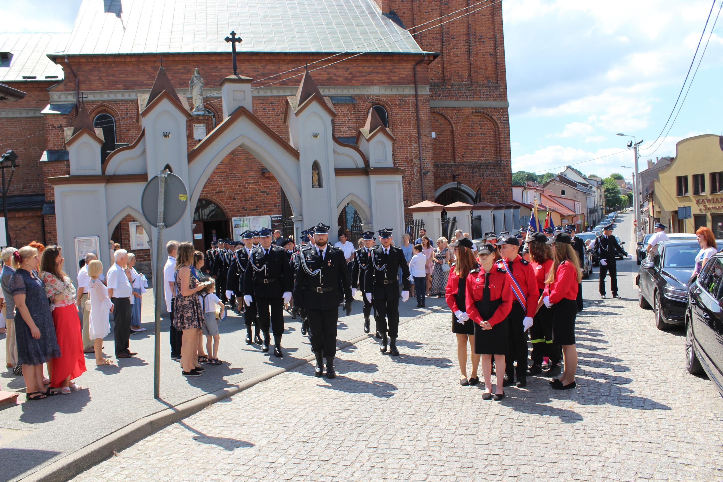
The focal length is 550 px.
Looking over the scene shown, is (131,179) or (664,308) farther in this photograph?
(131,179)

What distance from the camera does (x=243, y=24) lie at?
26297 millimetres

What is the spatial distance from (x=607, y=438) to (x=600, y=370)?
7.73ft

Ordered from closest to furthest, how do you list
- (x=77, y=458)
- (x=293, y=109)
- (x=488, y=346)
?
1. (x=77, y=458)
2. (x=488, y=346)
3. (x=293, y=109)

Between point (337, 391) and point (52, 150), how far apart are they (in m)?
21.0

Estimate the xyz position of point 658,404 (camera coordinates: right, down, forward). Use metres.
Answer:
(2.91, 1.60, 5.35)

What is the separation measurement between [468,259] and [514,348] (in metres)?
1.17

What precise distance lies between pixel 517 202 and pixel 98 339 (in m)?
37.6

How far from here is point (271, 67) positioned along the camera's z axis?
80.6ft

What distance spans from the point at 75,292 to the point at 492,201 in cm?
2495

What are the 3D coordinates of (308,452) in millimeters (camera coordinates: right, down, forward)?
(-438, 1766, 4562)

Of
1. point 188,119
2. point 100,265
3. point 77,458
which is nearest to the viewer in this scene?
point 77,458

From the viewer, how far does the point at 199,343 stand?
25.2ft

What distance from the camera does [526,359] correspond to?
6.29 metres

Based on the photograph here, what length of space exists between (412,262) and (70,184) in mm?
8337

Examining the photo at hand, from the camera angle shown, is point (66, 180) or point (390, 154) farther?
point (390, 154)

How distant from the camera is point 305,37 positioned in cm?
2619

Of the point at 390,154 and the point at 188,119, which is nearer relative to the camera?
the point at 390,154

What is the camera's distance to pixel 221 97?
968 inches

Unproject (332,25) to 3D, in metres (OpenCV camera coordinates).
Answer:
(-1.45, -10.81, 27.50)

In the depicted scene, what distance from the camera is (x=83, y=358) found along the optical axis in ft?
21.9

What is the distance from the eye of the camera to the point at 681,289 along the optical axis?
863 cm

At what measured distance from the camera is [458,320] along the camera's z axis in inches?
243
